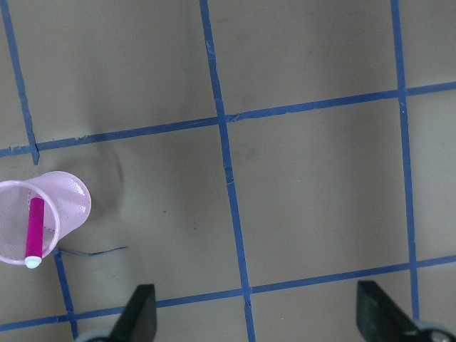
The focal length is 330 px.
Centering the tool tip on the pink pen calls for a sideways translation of 21.4 centimetres to the left.
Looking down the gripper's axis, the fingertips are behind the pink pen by 17.7 centimetres.
